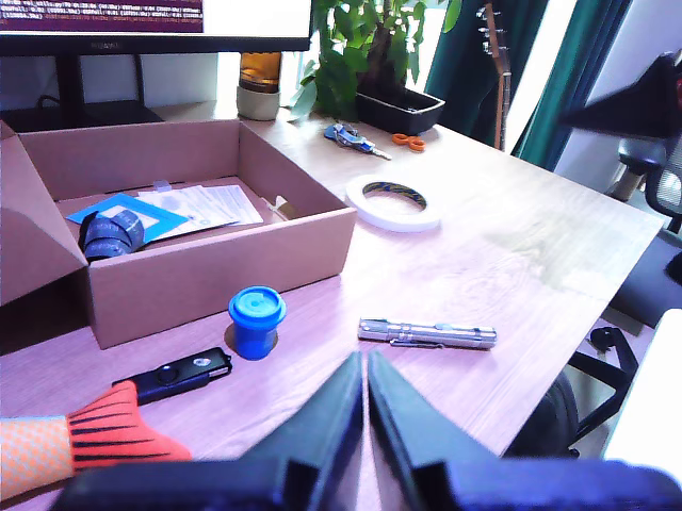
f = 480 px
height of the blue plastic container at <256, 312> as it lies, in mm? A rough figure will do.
I'd say 42 millimetres.
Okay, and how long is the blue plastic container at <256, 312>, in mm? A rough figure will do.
I'd say 49 millimetres.
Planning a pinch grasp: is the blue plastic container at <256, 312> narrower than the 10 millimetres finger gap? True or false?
false
